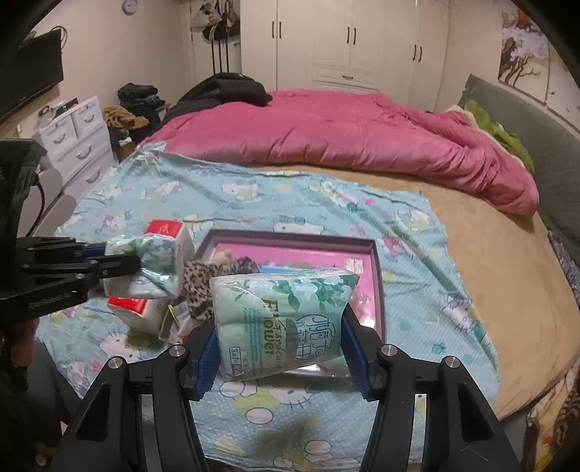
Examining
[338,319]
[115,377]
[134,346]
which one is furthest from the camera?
[134,346]

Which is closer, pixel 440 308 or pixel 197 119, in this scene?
pixel 440 308

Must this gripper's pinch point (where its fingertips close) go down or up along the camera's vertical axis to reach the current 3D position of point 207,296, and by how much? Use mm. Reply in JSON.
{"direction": "down", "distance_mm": 24}

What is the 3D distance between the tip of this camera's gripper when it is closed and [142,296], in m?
0.134

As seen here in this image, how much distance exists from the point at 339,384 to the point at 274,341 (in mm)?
213

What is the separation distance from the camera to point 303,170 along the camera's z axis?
0.585 meters

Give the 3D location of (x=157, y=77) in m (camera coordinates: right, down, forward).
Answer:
(-1.520, -2.029, 1.732)

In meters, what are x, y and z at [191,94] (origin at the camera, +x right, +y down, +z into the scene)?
(-0.544, -0.886, 0.985)

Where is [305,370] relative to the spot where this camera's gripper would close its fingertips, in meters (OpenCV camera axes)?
(0.024, 0.118, 0.126)

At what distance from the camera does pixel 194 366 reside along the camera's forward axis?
7.0 centimetres

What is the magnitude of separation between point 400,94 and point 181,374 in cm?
298.2

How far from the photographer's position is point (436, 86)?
1.694 metres

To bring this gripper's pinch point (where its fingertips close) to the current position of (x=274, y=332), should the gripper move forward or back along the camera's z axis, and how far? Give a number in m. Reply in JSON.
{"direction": "back", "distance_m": 0.037}

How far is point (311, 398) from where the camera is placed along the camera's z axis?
232 millimetres

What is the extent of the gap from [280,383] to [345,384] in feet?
0.272

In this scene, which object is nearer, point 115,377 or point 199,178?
point 115,377

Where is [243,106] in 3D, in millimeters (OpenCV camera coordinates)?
(-170, -575, 766)

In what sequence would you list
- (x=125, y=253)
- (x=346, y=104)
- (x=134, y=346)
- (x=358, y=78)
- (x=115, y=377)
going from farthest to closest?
(x=358, y=78) → (x=346, y=104) → (x=134, y=346) → (x=125, y=253) → (x=115, y=377)

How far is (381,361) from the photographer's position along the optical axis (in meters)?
0.071

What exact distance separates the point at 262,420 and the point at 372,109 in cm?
145.3

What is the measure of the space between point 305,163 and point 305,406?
57.9 centimetres

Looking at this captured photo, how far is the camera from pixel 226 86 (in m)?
0.895

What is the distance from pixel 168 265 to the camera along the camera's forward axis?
0.585 feet

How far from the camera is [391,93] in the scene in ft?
6.384

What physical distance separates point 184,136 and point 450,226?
2.830 feet

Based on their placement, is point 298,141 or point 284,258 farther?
point 298,141

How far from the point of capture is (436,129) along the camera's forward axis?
2.971 ft
